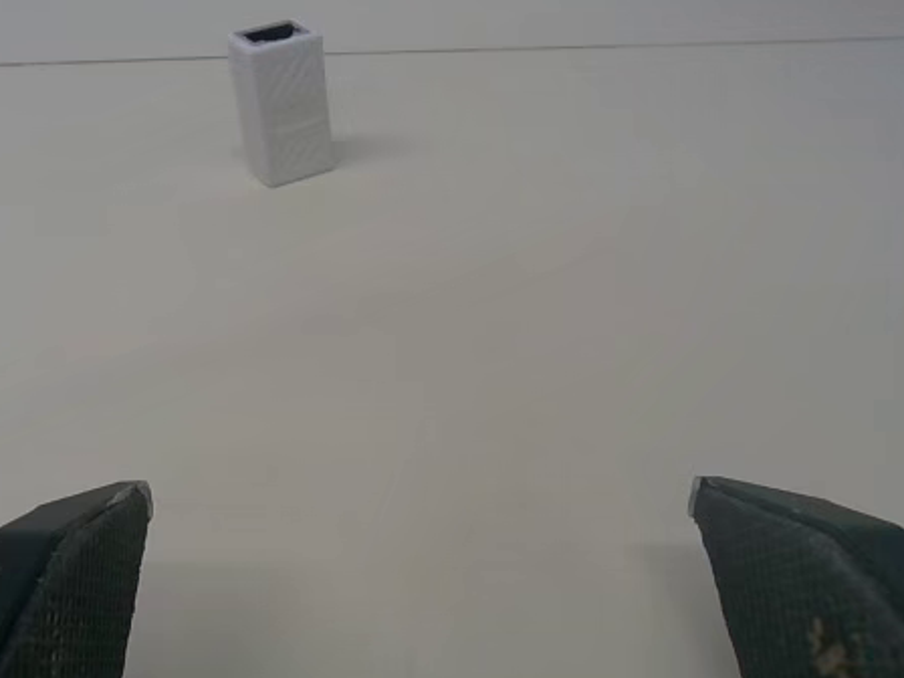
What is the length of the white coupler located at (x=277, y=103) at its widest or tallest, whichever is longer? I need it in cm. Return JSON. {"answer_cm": 3.7}
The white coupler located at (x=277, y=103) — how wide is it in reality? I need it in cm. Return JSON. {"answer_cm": 2.3}
